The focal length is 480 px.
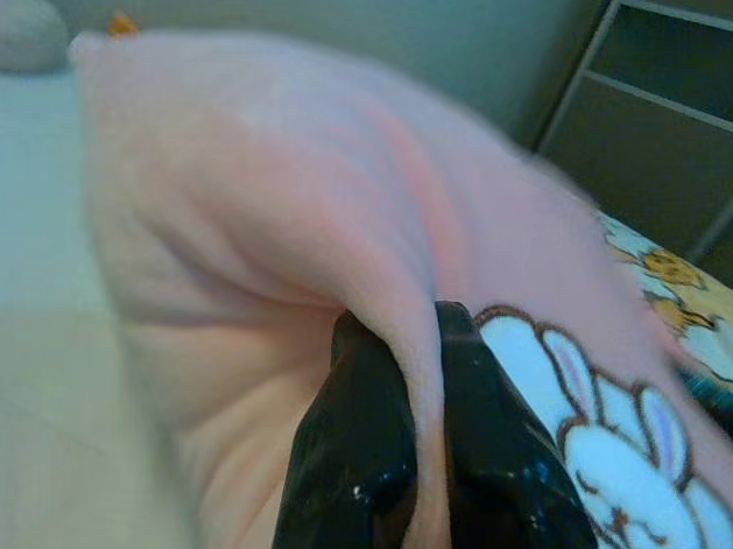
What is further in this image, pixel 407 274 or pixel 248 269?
pixel 248 269

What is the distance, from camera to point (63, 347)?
14.15 inches

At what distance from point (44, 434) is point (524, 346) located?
0.32 meters

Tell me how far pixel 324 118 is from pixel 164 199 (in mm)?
49

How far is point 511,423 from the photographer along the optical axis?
0.06m

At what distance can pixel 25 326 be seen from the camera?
1.201 ft

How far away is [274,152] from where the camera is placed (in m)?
0.11

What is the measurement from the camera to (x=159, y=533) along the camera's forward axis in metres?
0.27

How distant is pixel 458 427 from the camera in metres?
0.06

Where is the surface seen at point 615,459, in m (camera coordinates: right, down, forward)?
(0.062, 0.046, 0.117)

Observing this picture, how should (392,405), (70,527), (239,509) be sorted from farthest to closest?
(70,527)
(239,509)
(392,405)

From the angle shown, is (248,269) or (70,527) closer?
(248,269)

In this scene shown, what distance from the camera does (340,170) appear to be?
105mm

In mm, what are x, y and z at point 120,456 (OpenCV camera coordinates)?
(-157, 116, 303)

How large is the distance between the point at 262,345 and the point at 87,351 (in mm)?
309

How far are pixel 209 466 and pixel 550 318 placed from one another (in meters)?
0.10

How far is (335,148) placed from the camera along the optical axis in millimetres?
116

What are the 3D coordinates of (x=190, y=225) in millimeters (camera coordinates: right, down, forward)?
(-44, -12, 118)

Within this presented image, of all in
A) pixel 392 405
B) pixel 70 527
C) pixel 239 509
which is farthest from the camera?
pixel 70 527

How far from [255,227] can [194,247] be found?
0.03 meters

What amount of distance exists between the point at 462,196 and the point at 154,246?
3.72 inches

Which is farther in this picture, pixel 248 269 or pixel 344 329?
pixel 248 269

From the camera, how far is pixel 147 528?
27.3cm
